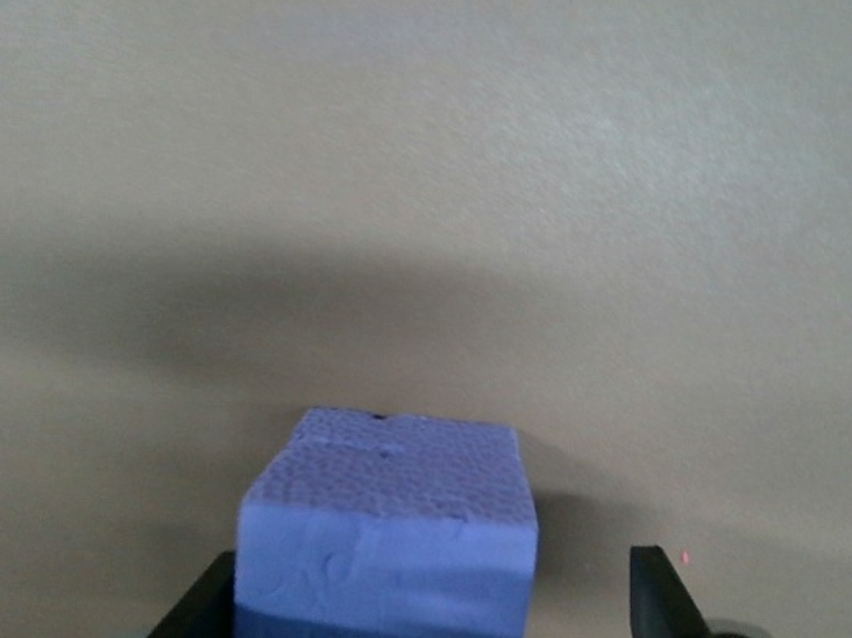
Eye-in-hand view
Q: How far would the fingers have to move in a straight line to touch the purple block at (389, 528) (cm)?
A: 4.5 centimeters
